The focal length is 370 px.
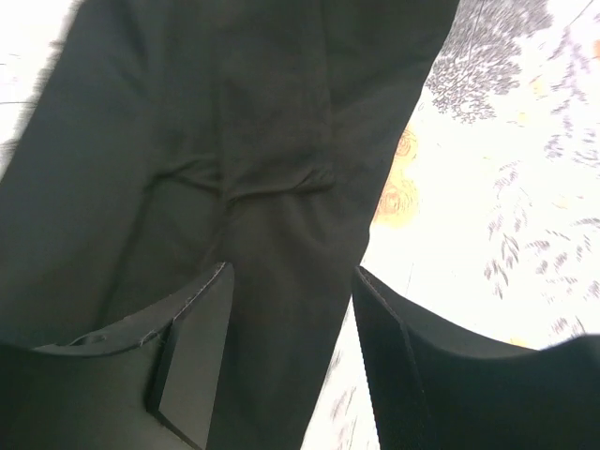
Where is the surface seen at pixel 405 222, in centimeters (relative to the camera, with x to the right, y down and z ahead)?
(8.0, -0.4, 25.9)

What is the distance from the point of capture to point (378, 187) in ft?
0.85

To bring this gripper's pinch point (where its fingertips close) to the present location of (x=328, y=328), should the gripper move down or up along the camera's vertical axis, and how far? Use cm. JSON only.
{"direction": "down", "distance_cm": 4.9}

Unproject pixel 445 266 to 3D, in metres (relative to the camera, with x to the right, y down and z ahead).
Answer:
(0.108, 0.027, 0.259)

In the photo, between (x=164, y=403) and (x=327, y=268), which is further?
(x=327, y=268)

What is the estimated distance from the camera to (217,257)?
0.24 m

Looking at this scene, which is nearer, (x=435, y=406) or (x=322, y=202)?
(x=435, y=406)

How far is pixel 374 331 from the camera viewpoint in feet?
0.34

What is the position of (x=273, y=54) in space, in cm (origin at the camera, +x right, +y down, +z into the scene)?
(-1.4, -12.4, 26.2)

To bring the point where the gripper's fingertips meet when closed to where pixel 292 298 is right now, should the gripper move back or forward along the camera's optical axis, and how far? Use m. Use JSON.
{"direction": "forward", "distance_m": 0.096}

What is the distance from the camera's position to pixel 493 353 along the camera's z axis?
61mm

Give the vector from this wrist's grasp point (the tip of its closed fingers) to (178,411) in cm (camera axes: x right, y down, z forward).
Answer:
(-2.5, 2.4, -6.6)

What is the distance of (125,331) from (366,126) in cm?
22.6

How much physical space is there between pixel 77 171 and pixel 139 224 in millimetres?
55

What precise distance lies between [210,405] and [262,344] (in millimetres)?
123

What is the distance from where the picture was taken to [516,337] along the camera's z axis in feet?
0.85

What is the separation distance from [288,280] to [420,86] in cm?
17.2

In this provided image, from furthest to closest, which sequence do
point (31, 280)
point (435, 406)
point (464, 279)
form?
point (464, 279)
point (31, 280)
point (435, 406)

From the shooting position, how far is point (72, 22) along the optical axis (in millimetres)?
253

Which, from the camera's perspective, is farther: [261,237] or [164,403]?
[261,237]

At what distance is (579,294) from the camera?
0.870 feet

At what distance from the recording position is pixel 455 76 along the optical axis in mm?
274

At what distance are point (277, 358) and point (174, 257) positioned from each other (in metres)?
0.09

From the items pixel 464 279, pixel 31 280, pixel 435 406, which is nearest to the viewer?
pixel 435 406

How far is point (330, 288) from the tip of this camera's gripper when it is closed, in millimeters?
105

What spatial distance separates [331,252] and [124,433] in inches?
7.77

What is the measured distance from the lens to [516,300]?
0.855ft
